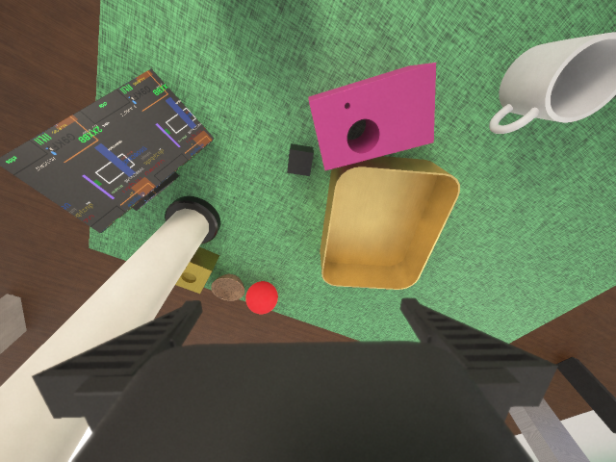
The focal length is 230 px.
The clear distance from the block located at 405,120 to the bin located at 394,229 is 10 mm.
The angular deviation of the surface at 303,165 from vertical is 90 degrees.
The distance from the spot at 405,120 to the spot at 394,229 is 215 mm.
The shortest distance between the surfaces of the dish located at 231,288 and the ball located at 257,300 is 7 mm.
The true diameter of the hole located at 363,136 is 38 mm.
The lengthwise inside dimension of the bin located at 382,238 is 218 mm.
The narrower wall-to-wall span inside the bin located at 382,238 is 171 mm.
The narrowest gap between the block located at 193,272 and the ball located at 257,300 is 81 mm.
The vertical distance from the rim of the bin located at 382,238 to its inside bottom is 62 mm.
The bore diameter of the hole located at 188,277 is 28 mm.
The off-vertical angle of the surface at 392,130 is 90 degrees.
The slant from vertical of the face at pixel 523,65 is 2 degrees.
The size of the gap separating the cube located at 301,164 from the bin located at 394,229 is 35 mm.
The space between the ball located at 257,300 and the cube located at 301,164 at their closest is 245 mm.
